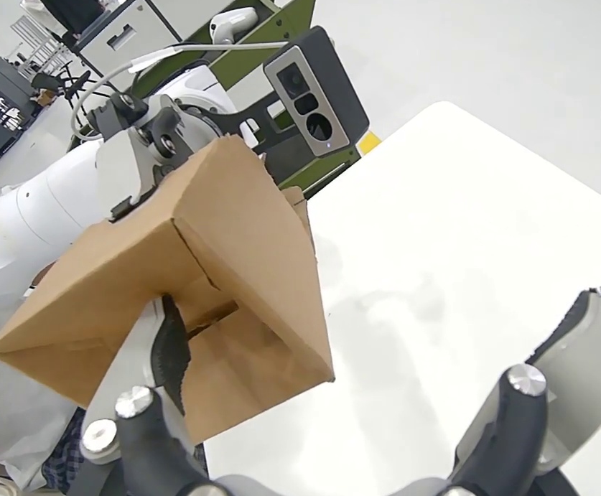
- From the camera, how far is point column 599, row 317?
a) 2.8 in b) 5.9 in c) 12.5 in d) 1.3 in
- a)
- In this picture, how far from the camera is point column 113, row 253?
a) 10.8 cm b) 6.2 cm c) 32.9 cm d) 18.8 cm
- a)
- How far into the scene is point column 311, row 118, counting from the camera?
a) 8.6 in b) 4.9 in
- a)
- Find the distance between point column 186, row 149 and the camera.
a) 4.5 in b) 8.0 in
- b)
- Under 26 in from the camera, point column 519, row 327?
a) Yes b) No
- a)
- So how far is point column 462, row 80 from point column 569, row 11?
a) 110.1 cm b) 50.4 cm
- b)
